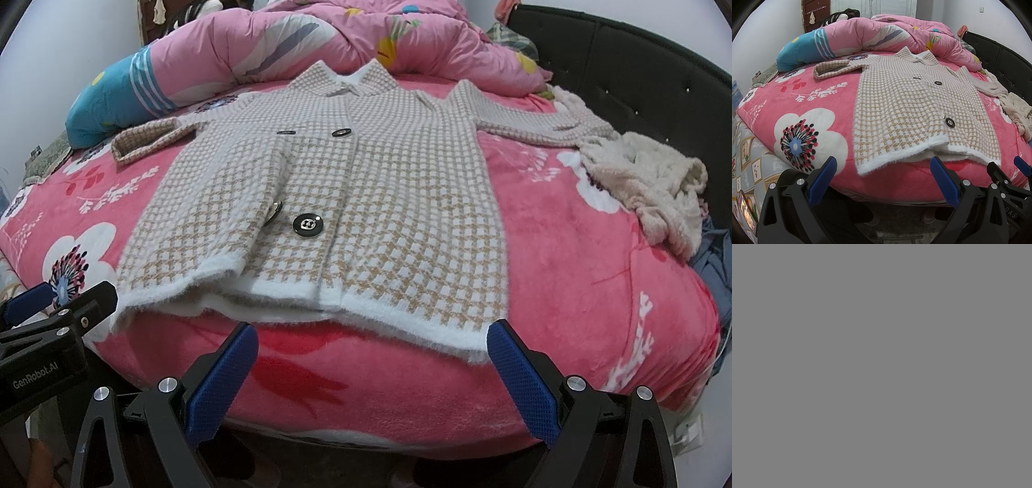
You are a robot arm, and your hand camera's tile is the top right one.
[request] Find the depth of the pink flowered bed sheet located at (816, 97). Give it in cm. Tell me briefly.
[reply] Roughly 29.9cm.
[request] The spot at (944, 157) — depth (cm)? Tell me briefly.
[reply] Depth: 18.9cm.
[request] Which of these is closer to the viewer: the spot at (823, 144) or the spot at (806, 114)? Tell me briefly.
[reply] The spot at (823, 144), it seems.
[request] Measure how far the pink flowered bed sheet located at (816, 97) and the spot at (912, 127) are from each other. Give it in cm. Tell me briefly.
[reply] It comes to 28.2cm.
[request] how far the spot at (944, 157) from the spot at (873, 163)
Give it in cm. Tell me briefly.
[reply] Straight line: 13.3cm.
